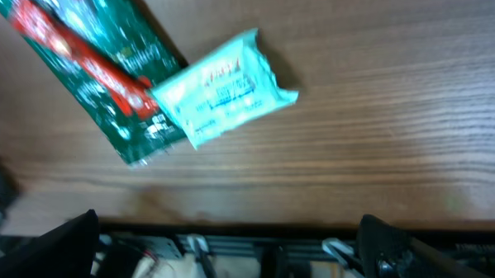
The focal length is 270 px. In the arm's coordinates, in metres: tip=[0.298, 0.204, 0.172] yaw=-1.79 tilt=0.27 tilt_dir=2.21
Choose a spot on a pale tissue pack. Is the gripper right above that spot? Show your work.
Pale tissue pack: at (218, 95)
Where the gripper would land: (264, 53)
Gap right in the image ≈ -0.039 m
Gap up in the image ≈ -0.037 m
Image right, in the arm's axes = (cos(yaw), sin(yaw)) = (cos(-1.79), sin(-1.79)) = (-0.217, -0.976)
Image up, in the arm's axes = (-sin(yaw), cos(yaw)) = (0.976, -0.217)
Move = gap right × image right + gap up × image up = -0.039 × (-0.217, -0.976) + (-0.037) × (0.976, -0.217) = (-0.028, 0.046) m
New position = tip + move = (0.298, 0.204) + (-0.028, 0.046) = (0.270, 0.250) m
Length of the move = √((-0.028)² + 0.046²) = 0.054 m
Lined up (within 0.02 m)? 0.054 ≥ 0.02, so no
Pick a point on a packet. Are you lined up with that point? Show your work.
Packet: at (92, 7)
Where the gripper would land: (264, 53)
Gap right in the image ≈ -0.154 m
Gap up in the image ≈ 0.033 m
Image right, in the arm's axes = (cos(yaw), sin(yaw)) = (cos(-1.79), sin(-1.79)) = (-0.217, -0.976)
Image up, in the arm's axes = (-sin(yaw), cos(yaw)) = (0.976, -0.217)
Move = gap right × image right + gap up × image up = -0.154 × (-0.217, -0.976) + 0.033 × (0.976, -0.217) = (0.066, 0.143) m
New position = tip + move = (0.298, 0.204) + (0.066, 0.143) = (0.364, 0.347) m
Length of the move = √(0.066² + 0.143²) = 0.157 m
Lined up (within 0.02 m)? 0.157 ≥ 0.02, so no
